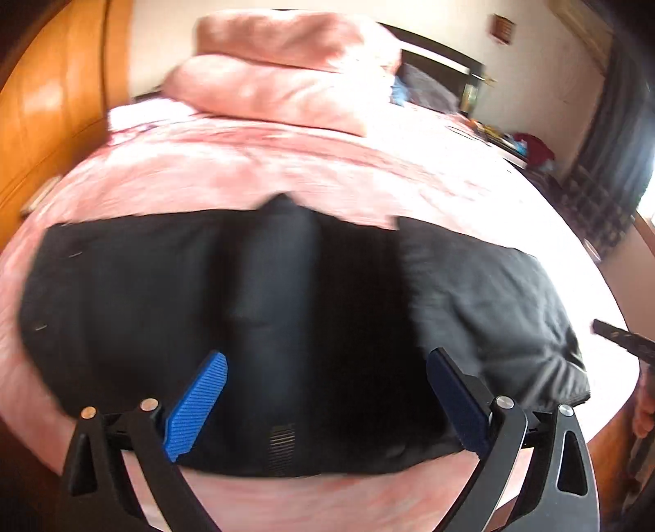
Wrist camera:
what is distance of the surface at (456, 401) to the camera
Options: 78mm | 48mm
78mm
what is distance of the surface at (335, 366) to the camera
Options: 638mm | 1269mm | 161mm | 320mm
161mm
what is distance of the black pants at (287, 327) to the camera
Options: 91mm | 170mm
170mm
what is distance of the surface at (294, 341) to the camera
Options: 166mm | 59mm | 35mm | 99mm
166mm
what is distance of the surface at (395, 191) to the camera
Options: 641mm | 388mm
388mm
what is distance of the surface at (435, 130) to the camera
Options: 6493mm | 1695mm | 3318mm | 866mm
866mm
